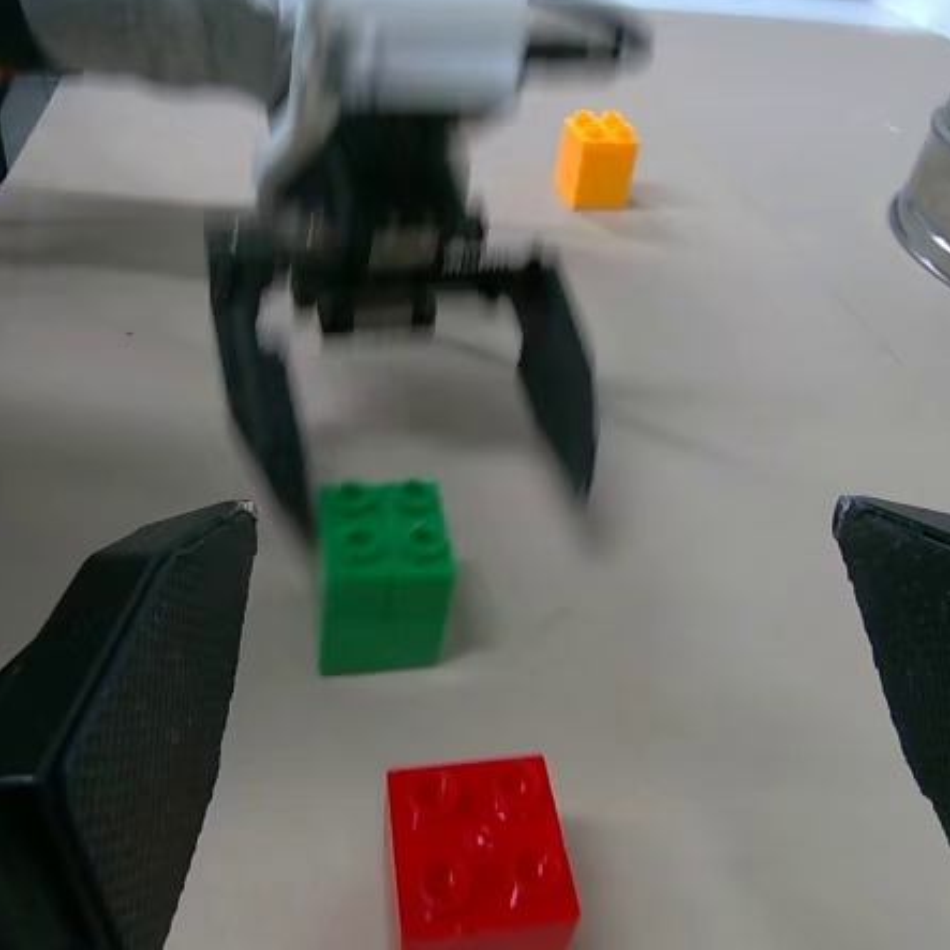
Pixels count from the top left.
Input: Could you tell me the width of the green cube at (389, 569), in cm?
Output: 3.1 centimetres.
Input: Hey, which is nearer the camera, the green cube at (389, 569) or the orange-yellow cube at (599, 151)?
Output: The green cube.
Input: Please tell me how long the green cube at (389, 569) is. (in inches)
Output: 1.8 inches.
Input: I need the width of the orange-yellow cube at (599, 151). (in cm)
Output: 3.8 centimetres.
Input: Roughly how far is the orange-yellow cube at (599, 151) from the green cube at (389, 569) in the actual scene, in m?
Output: 0.286 metres.
